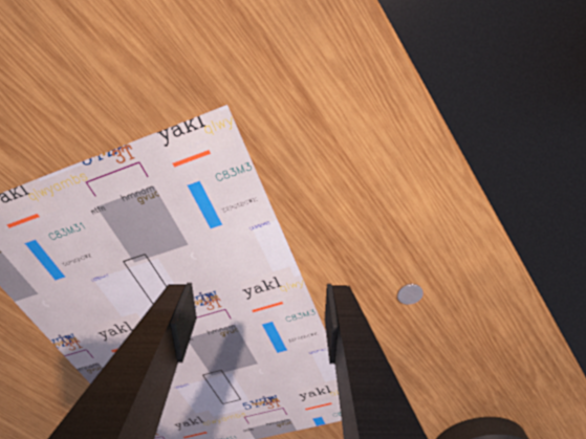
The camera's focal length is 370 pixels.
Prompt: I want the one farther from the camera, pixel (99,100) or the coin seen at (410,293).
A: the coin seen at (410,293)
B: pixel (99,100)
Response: A

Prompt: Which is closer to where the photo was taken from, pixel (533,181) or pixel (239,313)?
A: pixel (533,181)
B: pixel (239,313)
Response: B

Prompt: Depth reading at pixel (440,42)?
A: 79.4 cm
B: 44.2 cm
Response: A

